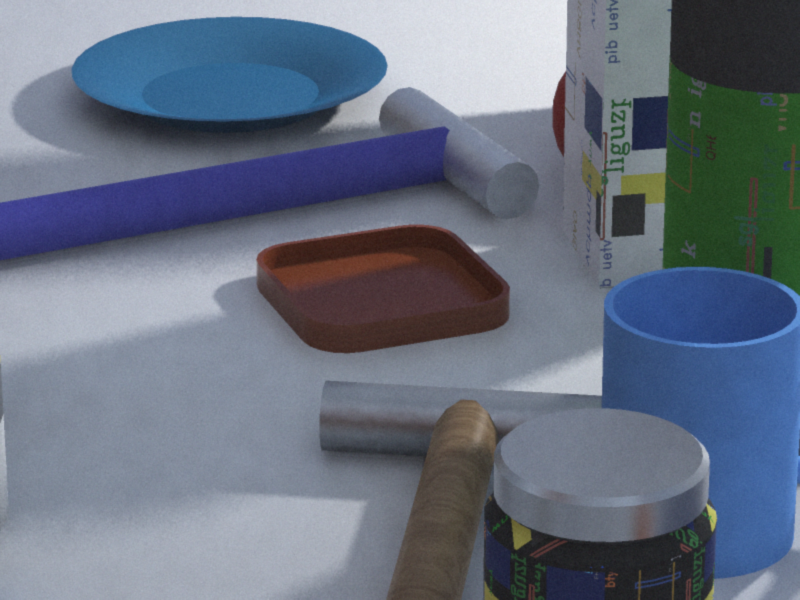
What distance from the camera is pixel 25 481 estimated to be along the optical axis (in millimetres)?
1182

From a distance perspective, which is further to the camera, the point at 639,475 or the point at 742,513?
the point at 742,513

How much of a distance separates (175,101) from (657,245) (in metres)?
0.309

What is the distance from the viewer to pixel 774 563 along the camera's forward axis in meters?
1.122

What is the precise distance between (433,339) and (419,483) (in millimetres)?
169

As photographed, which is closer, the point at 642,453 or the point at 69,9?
the point at 642,453

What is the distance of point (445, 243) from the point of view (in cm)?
137.5

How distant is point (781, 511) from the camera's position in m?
1.116

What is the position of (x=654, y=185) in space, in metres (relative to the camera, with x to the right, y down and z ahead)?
(0.107, -0.048, 1.333)

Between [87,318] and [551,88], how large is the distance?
34.8cm

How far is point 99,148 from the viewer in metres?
1.502

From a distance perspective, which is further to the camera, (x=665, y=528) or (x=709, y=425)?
(x=709, y=425)

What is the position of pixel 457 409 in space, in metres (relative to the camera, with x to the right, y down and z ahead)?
(0.021, 0.041, 1.180)

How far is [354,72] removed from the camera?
5.128ft

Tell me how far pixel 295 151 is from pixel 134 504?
1.202ft

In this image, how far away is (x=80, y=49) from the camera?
1.634 meters

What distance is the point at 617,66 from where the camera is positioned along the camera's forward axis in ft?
4.292
